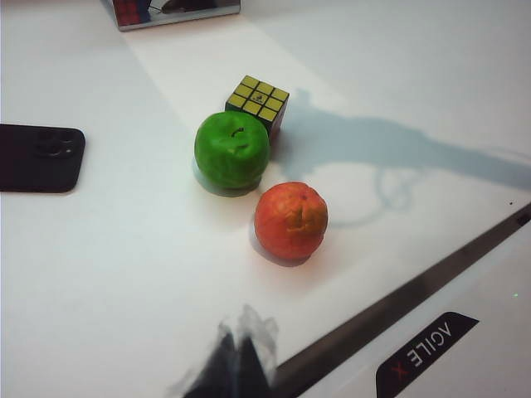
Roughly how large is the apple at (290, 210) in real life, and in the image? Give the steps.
Actual size ≈ 7.2 cm
Endpoints: (290, 182), (290, 259)
Size in pixels = 259 − 182 = 77 px
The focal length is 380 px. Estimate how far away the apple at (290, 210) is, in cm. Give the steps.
Distance from the camera = focal length × actual size / size in pixels = 380 × 7.2 / 77 = 35.5 cm
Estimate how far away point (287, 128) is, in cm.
49.1
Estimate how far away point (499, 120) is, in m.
0.59
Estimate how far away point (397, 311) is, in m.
0.38
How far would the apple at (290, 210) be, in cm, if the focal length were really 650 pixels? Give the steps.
Distance from the camera = focal length × actual size / size in pixels = 650 × 7.2 / 77 = 60.8 cm
